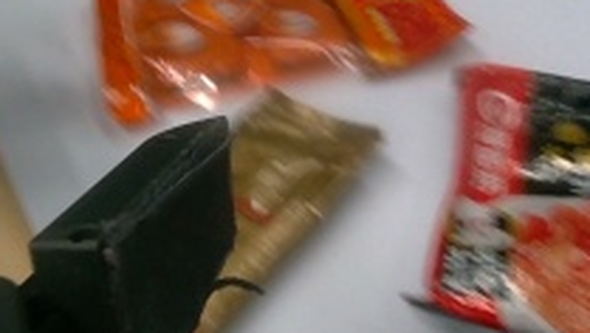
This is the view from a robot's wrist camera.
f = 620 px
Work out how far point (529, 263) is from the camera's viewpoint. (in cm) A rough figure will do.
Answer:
28
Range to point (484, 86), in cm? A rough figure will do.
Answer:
38
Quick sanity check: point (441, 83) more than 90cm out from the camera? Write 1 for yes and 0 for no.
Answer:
0
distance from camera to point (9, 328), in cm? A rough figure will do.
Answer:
6
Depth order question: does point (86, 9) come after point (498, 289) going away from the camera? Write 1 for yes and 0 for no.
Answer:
1
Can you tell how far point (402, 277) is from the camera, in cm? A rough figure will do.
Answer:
32
